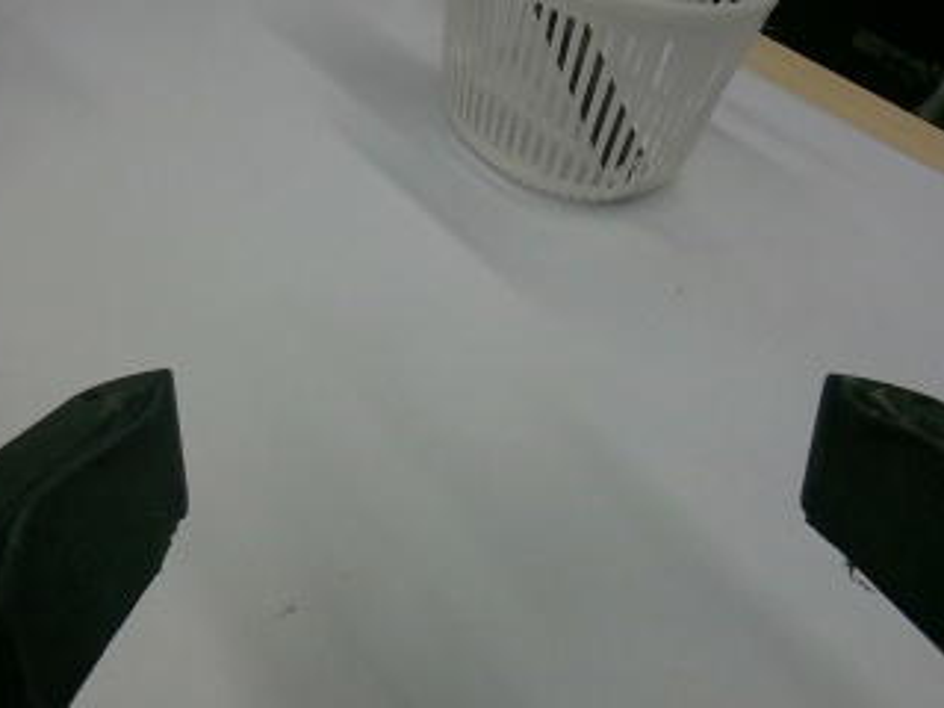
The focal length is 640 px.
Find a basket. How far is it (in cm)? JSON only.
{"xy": [585, 81], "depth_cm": 24.3}
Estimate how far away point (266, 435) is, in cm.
21.2
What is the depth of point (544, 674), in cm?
17.6
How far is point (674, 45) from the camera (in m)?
0.23
